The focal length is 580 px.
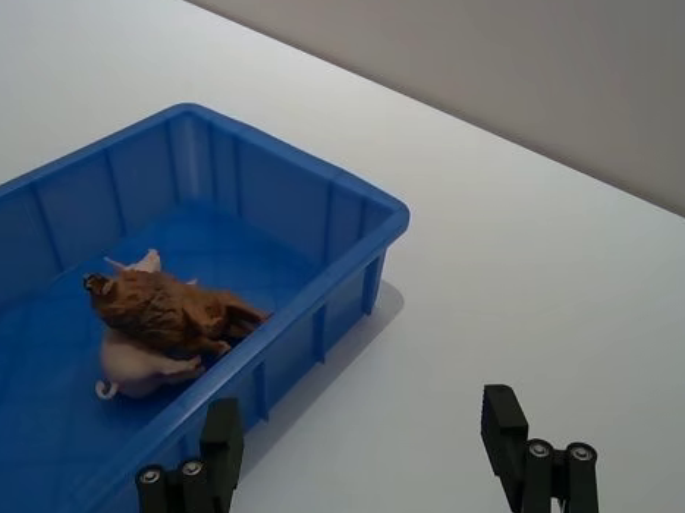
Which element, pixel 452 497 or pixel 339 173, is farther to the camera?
pixel 339 173

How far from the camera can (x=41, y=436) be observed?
0.275 metres

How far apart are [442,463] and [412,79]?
384mm

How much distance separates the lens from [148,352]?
276 mm

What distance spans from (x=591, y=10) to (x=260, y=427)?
0.381 metres

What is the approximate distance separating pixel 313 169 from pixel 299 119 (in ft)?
0.628

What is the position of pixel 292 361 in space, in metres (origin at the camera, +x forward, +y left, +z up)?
(0.290, 0.025, -0.053)

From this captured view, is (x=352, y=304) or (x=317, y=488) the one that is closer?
(x=317, y=488)

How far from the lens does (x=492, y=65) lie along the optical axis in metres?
0.501

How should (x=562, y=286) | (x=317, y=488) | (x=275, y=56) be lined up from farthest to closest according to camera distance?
(x=275, y=56) → (x=562, y=286) → (x=317, y=488)

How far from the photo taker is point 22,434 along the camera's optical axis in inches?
10.83

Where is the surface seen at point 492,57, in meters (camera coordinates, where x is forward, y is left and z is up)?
(0.498, -0.129, 0.171)

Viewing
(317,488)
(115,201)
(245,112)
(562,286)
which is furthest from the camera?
(245,112)

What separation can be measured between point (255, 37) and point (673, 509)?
566 mm

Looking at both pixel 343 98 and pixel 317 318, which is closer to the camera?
pixel 317 318

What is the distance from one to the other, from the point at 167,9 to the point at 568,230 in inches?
19.97

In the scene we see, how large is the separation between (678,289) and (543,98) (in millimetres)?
192

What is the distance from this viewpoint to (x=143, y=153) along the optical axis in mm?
360

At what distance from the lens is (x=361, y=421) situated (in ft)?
0.978

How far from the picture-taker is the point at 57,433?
0.910 feet

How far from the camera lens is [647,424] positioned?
12.32 inches

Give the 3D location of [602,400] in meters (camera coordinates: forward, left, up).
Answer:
(0.322, -0.146, -0.081)

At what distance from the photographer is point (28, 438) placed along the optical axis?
27.4 centimetres
